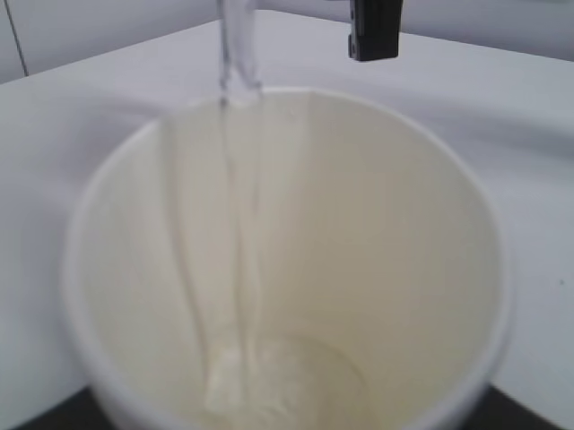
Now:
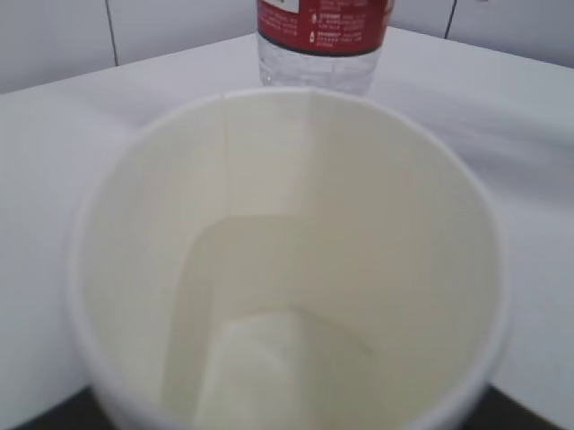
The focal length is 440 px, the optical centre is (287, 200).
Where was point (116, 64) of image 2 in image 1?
[25, 74]
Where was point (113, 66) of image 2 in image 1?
[22, 77]
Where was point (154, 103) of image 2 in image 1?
[66, 111]
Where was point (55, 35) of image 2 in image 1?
out of view
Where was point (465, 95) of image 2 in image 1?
[386, 80]
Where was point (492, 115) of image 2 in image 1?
[412, 97]
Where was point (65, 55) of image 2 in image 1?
out of view
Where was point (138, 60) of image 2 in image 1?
[50, 68]
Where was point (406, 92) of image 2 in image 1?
[330, 81]
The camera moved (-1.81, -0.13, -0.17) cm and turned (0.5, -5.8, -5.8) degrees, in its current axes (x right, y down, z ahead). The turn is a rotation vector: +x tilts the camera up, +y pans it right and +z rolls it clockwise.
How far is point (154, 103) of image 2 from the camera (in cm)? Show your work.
Match in image 1: (66, 111)
Lens distortion: small
Without the rotation = (66, 111) rotated by (-0.5, 5.8, 5.8) degrees = (129, 100)
Parallax in x = 129 - 154 = -25 px
Pixels from centre = 129 - 287 = -158 px
Depth = (focal length * move right - pixels from centre * move ahead) / parallax = (440 * (-1.81) - (-158) * (-0.17)) / (-25) = (-796.4 - 26.86) / (-25) = -823.26 / (-25) = 32.9 cm
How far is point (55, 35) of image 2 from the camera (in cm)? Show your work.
Match in image 1: out of view, so can't triangulate
Estimated depth: about 35.6 cm
